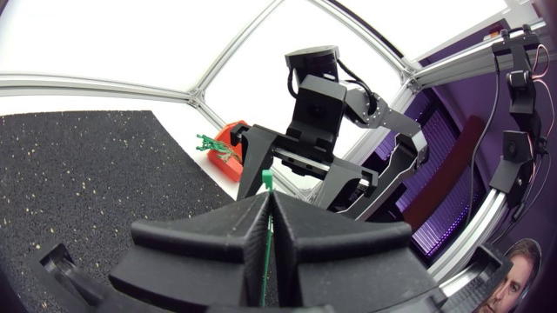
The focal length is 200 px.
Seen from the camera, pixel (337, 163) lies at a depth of 0.181 m.
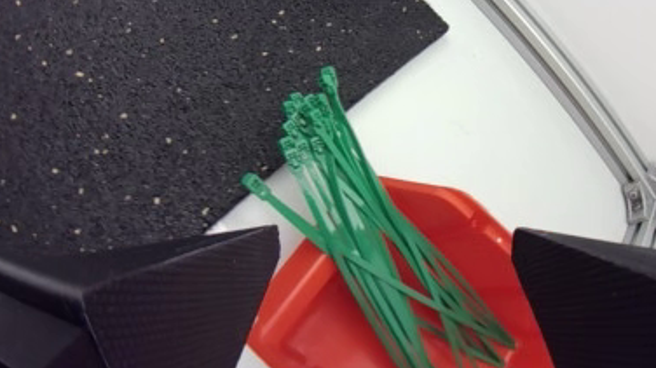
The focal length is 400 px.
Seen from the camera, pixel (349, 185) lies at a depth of 0.253 m.
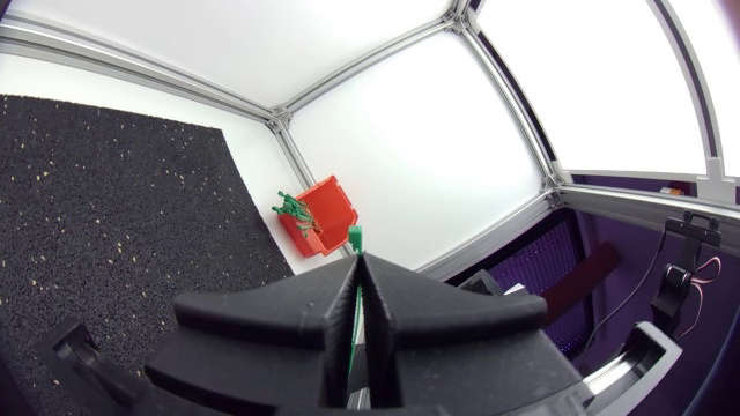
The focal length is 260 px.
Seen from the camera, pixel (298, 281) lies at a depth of 0.064 m.
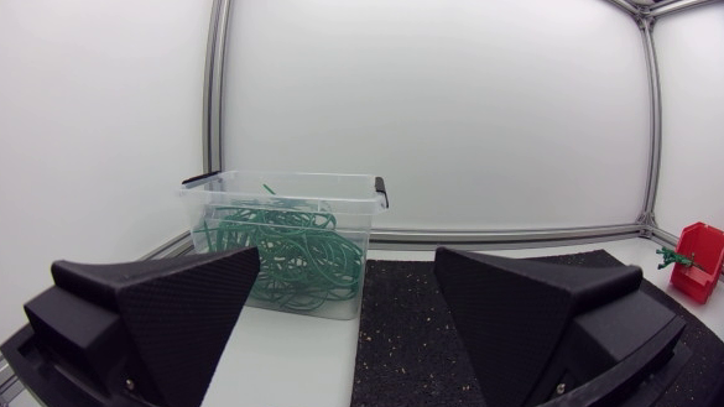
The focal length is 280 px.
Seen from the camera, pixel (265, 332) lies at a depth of 0.319 m.
